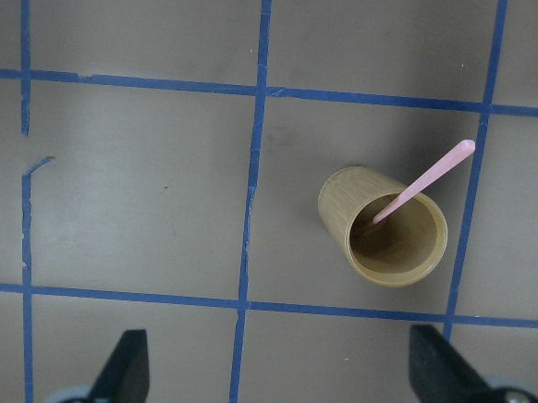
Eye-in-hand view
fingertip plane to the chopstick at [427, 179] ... 139 mm
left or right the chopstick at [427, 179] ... Right
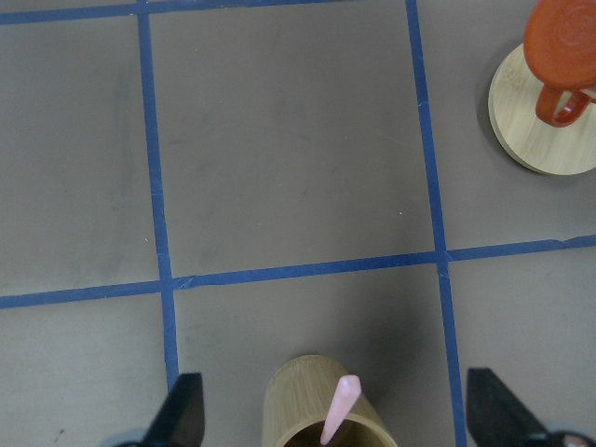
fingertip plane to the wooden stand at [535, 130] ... 230 mm
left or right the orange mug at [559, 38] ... Right
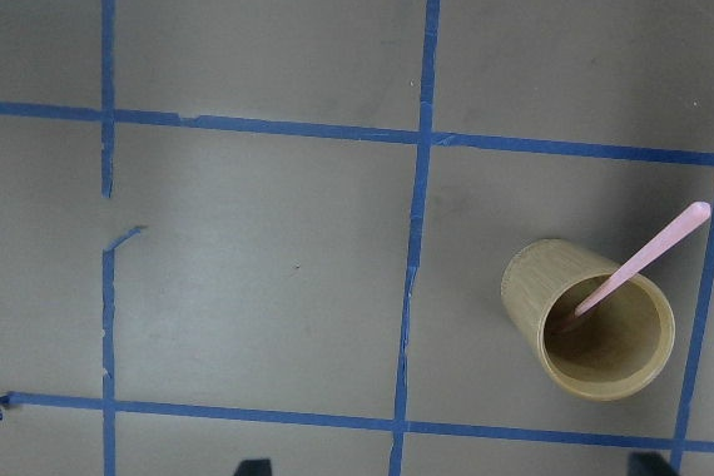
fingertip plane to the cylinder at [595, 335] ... 275 mm
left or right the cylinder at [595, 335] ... Right
